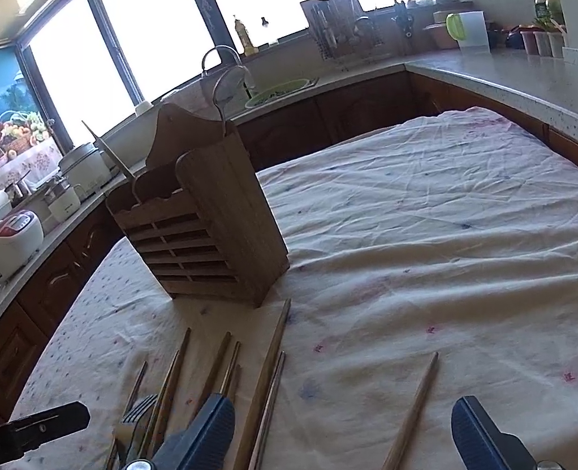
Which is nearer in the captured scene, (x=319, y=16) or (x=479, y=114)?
(x=479, y=114)

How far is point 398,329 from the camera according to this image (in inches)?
8.05

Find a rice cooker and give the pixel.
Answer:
[9,246]

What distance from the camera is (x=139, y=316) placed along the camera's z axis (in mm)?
375

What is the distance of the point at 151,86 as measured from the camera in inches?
78.24

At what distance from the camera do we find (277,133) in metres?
1.341

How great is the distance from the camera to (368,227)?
322mm

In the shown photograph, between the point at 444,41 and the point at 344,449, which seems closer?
the point at 344,449

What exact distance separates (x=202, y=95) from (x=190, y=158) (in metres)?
1.761

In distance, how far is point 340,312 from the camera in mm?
241

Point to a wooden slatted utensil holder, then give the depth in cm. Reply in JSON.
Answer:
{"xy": [207, 240], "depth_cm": 26.9}

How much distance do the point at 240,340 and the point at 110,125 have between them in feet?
7.744

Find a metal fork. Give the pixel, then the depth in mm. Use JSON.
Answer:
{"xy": [132, 426], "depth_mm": 226}

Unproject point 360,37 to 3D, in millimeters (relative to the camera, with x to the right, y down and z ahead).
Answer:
(284, -936, 1412)

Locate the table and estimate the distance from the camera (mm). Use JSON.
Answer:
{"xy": [504, 280], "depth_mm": 198}

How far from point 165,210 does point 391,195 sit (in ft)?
0.741

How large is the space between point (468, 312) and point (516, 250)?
7.2 cm

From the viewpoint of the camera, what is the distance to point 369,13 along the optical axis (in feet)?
4.500

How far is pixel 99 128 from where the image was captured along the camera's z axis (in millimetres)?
2113

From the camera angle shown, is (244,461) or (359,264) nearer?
(244,461)

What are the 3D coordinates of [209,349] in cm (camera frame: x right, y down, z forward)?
(-6.7, 9.0, 26.8)
